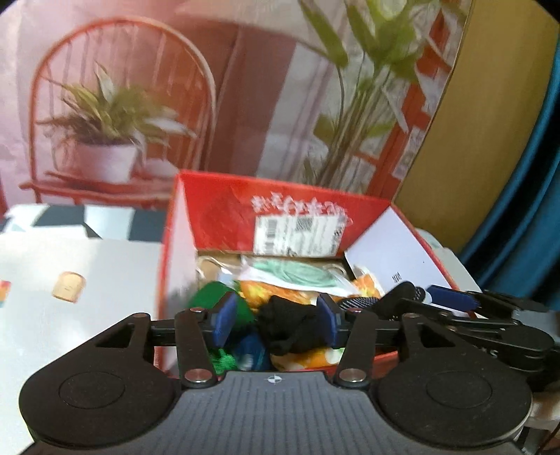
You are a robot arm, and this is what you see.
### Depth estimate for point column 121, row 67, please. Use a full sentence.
Seen from the camera, point column 121, row 67 lies at a depth of 0.329 metres.

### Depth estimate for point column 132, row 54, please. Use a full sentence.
Seen from the camera, point column 132, row 54 lies at a depth of 0.321 metres.

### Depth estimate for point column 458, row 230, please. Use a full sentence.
Seen from the camera, point column 458, row 230 lies at a depth of 0.643 metres.

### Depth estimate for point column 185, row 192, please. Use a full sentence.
Seen from the camera, point column 185, row 192 lies at a depth of 0.286 metres.

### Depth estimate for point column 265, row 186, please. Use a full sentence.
Seen from the camera, point column 265, row 186 lies at a depth of 0.306 metres.

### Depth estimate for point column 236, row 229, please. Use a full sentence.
Seen from the camera, point column 236, row 229 lies at a depth of 0.335 metres.

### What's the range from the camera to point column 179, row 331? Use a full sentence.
Point column 179, row 331 has a depth from the camera of 0.081 metres.

